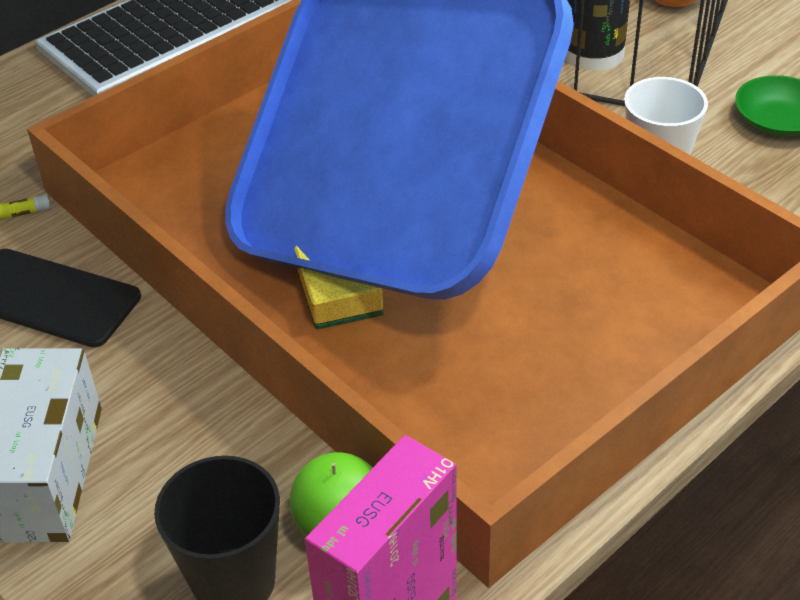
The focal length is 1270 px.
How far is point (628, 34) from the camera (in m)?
1.374
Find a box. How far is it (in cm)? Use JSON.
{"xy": [44, 441], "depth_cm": 90.2}
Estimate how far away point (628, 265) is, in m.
1.112
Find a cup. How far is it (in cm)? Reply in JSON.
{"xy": [222, 523], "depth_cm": 89.8}
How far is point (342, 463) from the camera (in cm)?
89.3
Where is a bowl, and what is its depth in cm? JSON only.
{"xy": [771, 104], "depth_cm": 127.0}
